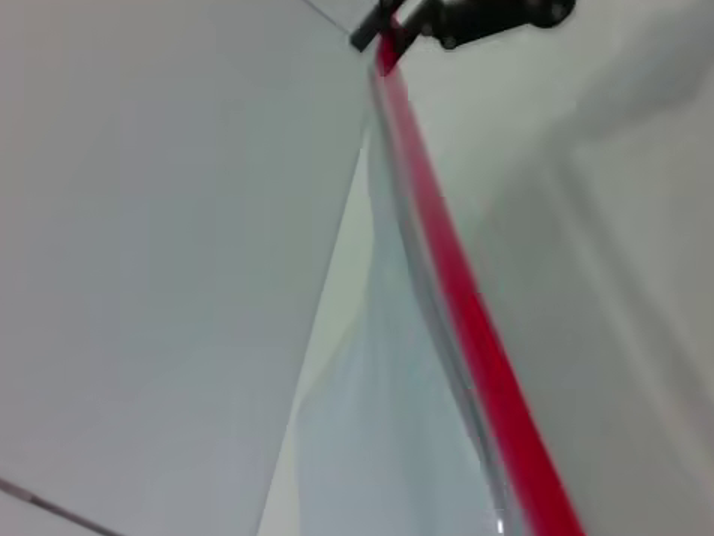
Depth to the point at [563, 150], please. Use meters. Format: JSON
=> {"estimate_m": 0.428}
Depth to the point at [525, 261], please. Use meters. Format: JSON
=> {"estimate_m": 0.405}
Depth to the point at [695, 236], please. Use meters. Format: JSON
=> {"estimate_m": 0.328}
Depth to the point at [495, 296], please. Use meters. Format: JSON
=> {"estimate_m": 0.411}
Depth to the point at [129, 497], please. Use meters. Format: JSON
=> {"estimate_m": 0.444}
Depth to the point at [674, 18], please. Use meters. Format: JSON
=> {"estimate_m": 0.410}
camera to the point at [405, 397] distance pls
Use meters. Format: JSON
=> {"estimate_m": 0.425}
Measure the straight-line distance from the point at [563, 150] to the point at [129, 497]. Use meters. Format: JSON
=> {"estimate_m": 0.265}
